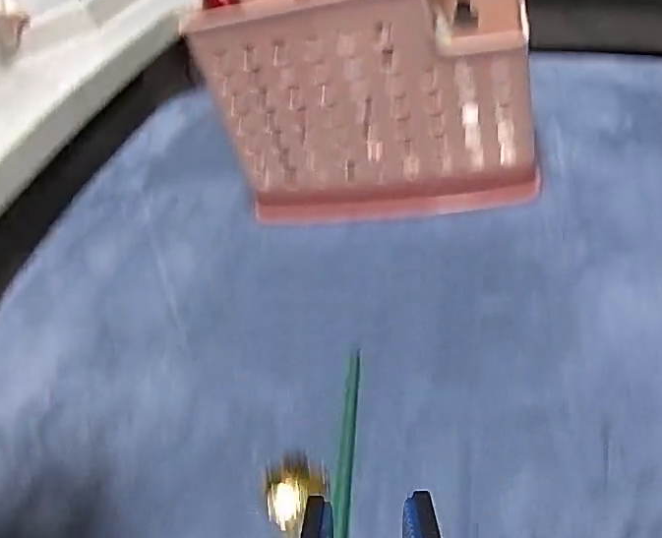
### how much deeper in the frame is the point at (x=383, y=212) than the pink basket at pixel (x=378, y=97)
About 0.052 metres.

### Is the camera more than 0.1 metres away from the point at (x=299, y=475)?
Yes.

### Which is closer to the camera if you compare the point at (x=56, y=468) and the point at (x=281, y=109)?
The point at (x=56, y=468).

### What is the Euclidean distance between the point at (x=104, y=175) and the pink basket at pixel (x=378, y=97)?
About 0.312 metres.

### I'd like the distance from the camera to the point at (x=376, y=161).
About 0.356 metres.

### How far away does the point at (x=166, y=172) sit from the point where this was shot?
About 0.503 metres.

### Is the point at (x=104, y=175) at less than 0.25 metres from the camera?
No.

